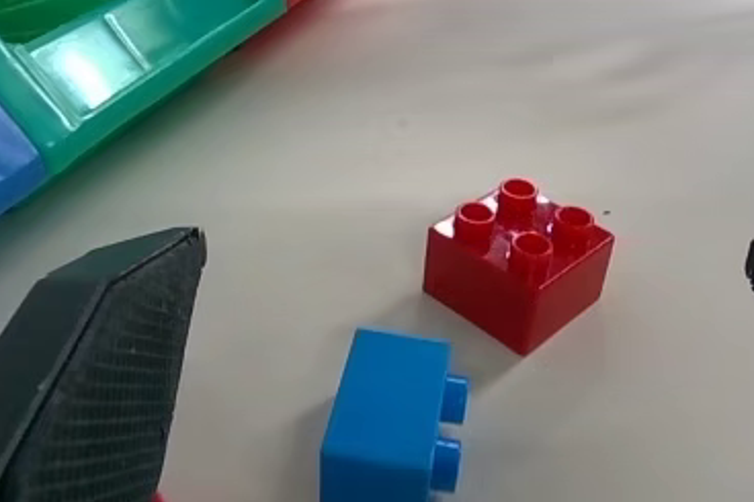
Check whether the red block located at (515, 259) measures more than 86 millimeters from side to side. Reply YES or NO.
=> NO
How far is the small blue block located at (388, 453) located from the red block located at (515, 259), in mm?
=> 56 millimeters
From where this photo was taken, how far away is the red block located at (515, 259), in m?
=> 0.175 meters
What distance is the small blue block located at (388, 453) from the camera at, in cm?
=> 13.7 centimeters
